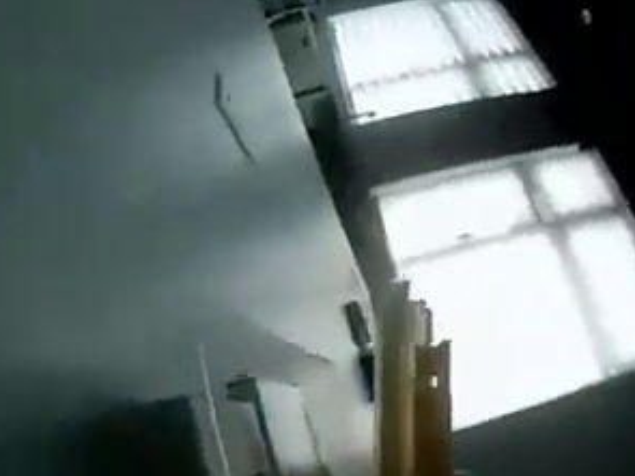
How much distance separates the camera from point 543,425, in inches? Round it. 82in
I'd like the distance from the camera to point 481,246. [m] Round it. 2.75m
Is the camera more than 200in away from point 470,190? No
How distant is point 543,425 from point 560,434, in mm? 112mm
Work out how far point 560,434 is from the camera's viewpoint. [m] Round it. 2.03m
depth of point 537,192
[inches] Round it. 112in
